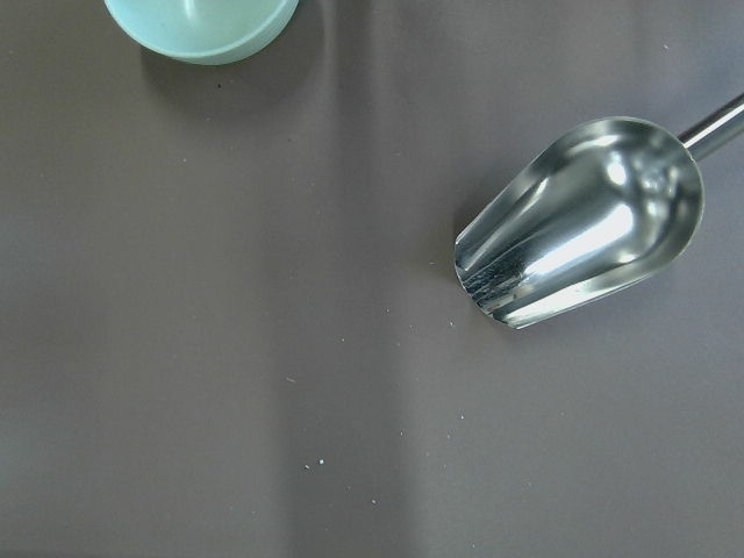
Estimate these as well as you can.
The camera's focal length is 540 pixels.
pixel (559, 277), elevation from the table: 2.0 cm
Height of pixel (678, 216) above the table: 2.9 cm
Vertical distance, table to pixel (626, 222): 2.6 cm
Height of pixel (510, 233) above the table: 2.2 cm
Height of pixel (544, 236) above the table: 2.3 cm
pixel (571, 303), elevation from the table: 1.7 cm
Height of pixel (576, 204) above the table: 2.7 cm
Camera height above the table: 36.5 cm
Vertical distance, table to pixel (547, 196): 2.7 cm
